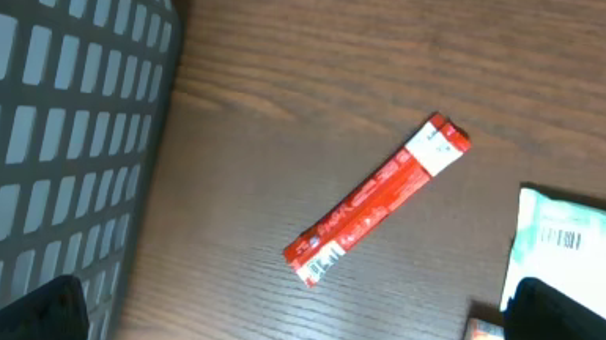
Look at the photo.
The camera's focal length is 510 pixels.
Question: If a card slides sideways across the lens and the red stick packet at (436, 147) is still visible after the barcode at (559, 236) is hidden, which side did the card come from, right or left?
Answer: Right.

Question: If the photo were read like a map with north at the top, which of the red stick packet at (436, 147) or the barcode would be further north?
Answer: The red stick packet.

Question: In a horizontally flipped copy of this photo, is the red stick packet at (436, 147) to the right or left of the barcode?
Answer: Right.

